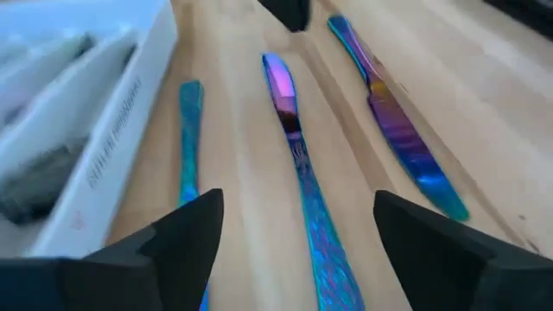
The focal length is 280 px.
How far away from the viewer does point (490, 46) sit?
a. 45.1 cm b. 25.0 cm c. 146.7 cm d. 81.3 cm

b.

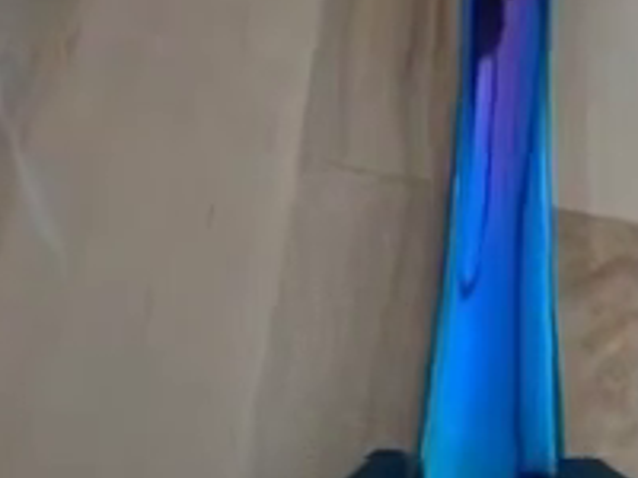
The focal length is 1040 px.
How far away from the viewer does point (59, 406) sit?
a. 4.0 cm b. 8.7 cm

b.

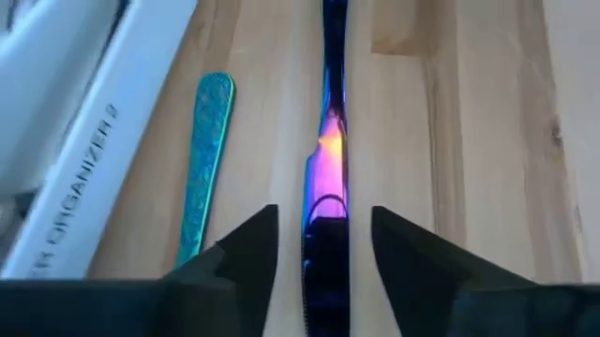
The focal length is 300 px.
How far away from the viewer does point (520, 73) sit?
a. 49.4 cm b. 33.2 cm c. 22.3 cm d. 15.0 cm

d.

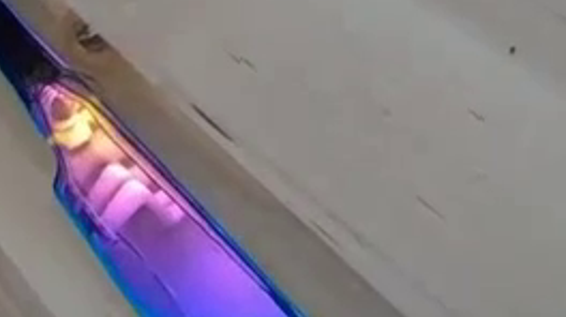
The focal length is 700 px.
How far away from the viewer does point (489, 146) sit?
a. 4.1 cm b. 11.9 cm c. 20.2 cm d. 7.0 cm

b.

